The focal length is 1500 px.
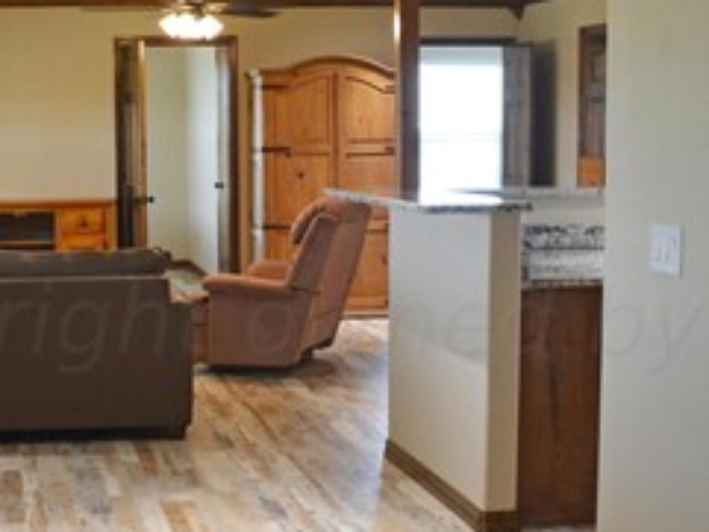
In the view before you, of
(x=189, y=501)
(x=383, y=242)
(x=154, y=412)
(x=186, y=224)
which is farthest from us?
(x=186, y=224)

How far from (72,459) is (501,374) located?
199cm

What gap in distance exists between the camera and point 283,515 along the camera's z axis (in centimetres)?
519

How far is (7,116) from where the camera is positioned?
10121 millimetres

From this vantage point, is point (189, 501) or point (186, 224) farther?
point (186, 224)

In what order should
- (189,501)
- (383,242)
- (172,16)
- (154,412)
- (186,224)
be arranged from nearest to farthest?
(189,501) → (154,412) → (172,16) → (383,242) → (186,224)

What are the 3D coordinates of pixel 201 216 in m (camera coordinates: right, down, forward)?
(-1.31, -0.43, 12.82)

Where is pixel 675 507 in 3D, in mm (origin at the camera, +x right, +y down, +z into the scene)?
(747, 569, 3626)

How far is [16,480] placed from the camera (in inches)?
222

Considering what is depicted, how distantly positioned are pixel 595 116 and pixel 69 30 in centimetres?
356

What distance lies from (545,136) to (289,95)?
1867 millimetres

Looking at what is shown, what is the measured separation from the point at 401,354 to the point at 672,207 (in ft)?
7.77

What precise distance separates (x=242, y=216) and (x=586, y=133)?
2.36m

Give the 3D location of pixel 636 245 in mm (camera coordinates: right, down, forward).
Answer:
(684, -48, 3796)

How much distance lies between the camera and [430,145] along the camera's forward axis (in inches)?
424

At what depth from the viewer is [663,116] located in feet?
12.0

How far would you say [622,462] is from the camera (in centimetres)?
391

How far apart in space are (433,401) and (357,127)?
500cm

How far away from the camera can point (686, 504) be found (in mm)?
3568

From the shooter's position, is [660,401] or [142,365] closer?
[660,401]

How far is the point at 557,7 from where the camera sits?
34.5ft

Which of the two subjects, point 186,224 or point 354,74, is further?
point 186,224

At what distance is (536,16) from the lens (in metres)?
10.8
